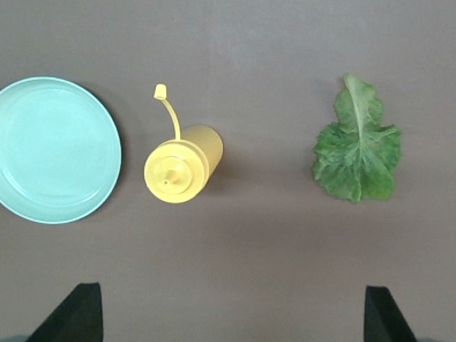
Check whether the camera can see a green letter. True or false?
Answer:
False.
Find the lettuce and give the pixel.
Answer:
(356, 148)
